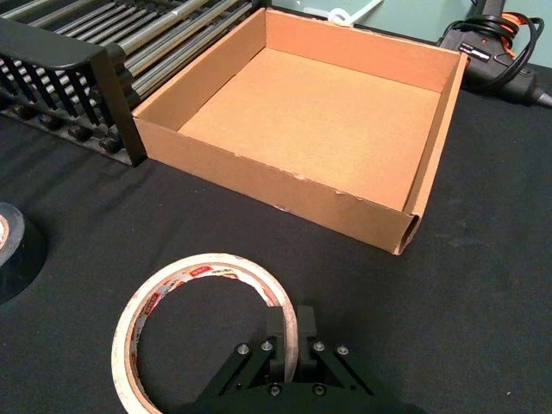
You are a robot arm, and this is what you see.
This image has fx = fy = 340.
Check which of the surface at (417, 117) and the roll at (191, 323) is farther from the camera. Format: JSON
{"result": "surface at (417, 117)"}

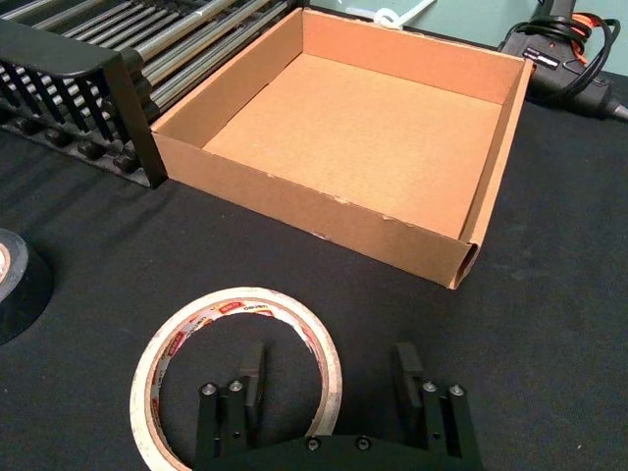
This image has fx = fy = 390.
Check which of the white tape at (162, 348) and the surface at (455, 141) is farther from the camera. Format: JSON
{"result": "surface at (455, 141)"}

